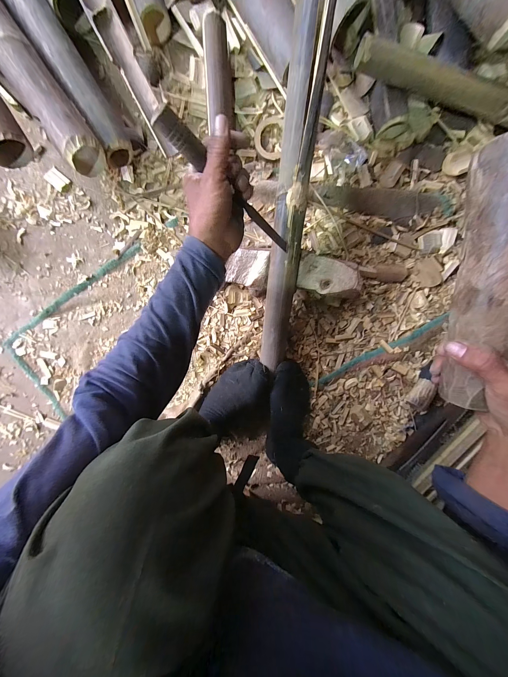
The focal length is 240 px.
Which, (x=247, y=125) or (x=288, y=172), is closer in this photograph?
(x=288, y=172)

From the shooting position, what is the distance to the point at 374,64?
1.269ft

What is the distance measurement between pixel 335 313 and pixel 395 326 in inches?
5.56

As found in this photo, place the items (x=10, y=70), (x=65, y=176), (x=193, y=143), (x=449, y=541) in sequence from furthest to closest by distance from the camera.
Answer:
1. (x=65, y=176)
2. (x=10, y=70)
3. (x=193, y=143)
4. (x=449, y=541)

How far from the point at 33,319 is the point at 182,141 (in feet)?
1.663

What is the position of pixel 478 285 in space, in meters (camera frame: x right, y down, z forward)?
(0.213, -0.051, 0.227)

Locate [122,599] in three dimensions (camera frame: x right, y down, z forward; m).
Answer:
(-0.057, 0.113, 0.103)

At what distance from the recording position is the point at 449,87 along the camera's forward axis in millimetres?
399

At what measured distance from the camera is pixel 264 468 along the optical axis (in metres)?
0.583

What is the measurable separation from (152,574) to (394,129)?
704 mm

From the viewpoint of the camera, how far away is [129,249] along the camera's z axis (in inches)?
19.80

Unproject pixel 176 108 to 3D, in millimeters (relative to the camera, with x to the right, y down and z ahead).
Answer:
(-151, -449, 466)

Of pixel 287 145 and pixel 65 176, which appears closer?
pixel 287 145

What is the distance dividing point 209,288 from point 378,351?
419mm

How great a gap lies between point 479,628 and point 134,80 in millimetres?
779

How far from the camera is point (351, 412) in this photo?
1.854 ft

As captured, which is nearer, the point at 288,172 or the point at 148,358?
the point at 148,358

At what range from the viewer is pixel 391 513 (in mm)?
251

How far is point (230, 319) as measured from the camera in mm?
532

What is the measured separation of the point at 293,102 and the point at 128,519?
1.691 feet

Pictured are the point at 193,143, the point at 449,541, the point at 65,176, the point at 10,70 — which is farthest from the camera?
the point at 65,176

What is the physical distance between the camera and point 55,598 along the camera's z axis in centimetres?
10.0

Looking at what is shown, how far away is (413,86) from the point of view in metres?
0.408
